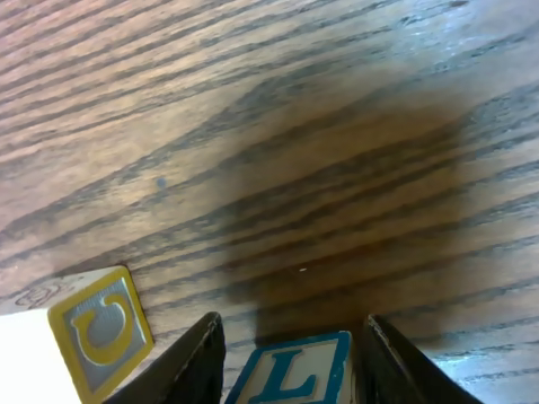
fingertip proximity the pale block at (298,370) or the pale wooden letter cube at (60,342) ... pale block
